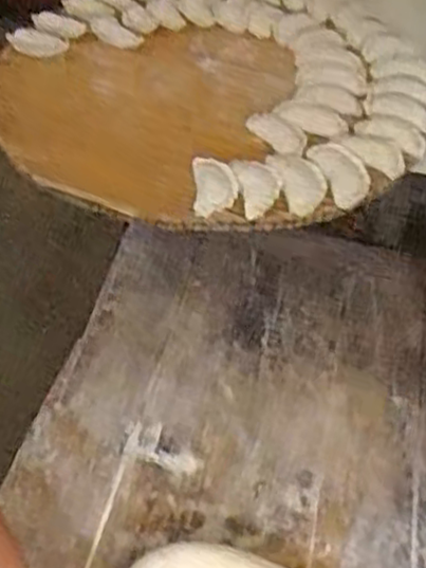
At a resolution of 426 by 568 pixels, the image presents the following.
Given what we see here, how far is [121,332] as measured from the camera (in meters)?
0.748

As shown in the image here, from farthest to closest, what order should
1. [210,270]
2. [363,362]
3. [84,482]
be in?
[210,270] → [363,362] → [84,482]

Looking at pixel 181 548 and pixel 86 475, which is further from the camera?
pixel 86 475

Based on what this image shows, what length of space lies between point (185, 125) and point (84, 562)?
15.85 inches

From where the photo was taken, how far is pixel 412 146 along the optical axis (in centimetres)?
71.7

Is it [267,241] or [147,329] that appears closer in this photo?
[147,329]

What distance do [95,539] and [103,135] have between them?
0.371 m

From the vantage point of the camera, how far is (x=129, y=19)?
85.7 cm

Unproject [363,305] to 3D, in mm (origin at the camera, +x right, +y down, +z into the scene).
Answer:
(152, 22, 775)

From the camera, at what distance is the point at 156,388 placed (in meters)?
0.704

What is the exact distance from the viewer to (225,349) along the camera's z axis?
733mm

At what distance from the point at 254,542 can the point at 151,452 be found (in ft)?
0.390

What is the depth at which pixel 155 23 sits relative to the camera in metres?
0.861

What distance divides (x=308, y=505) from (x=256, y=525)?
0.152 feet

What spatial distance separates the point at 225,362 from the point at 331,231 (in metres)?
0.208

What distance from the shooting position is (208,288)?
78.5 centimetres

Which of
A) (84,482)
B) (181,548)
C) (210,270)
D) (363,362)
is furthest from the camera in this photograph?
(210,270)

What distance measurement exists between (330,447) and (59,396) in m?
0.244

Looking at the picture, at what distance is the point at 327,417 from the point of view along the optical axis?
683 millimetres

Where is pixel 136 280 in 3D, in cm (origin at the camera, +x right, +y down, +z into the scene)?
(-7.6, -0.2, 78.8)

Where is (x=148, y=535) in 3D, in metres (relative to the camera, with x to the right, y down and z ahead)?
(-0.051, 0.199, 0.603)

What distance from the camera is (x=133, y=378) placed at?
0.711 meters

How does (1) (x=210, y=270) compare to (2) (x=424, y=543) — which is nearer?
(2) (x=424, y=543)
